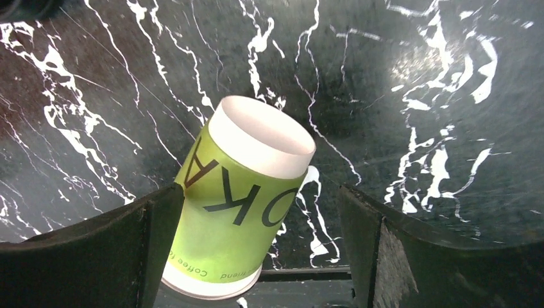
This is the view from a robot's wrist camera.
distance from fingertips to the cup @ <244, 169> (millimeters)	22
